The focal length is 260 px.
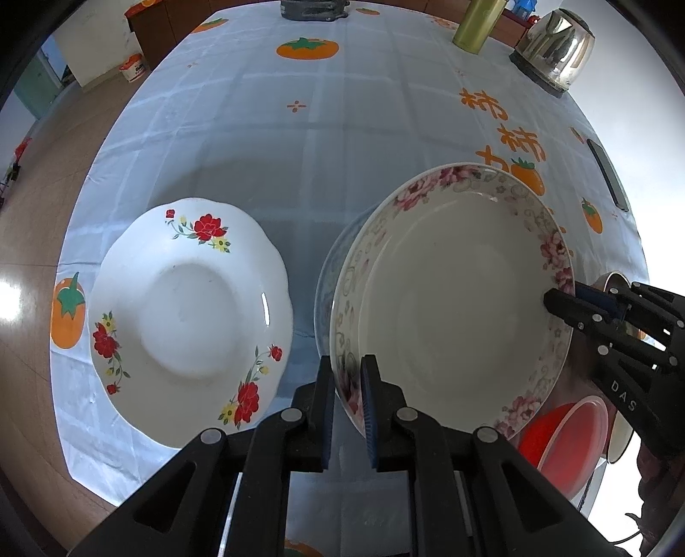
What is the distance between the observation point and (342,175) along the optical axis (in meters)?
0.208

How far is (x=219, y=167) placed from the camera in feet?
0.658

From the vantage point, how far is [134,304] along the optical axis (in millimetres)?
165

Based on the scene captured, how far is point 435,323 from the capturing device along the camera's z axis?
14.6 centimetres

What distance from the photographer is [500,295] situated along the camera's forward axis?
151 millimetres

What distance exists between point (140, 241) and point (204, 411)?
0.140 m

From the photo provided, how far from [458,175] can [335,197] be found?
0.354ft

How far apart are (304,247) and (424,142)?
6.54 inches

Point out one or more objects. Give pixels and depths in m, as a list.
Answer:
- pink-flowered bowl (454, 300): 0.147 m
- red-flowered plate (189, 317): 0.173 m
- worktop (300, 142): 0.212 m

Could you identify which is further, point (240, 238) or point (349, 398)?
point (240, 238)

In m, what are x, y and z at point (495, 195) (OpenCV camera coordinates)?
(0.091, -0.061, 0.134)

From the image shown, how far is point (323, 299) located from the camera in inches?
7.35

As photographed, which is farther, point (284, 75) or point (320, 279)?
point (284, 75)

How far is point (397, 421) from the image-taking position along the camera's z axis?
0.237ft

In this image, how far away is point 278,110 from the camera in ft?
0.719

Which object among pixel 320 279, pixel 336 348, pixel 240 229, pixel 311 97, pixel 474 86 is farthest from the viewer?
pixel 474 86

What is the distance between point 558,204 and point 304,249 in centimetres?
31.4

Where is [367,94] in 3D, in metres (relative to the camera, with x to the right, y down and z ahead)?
(0.026, -0.227, 0.234)
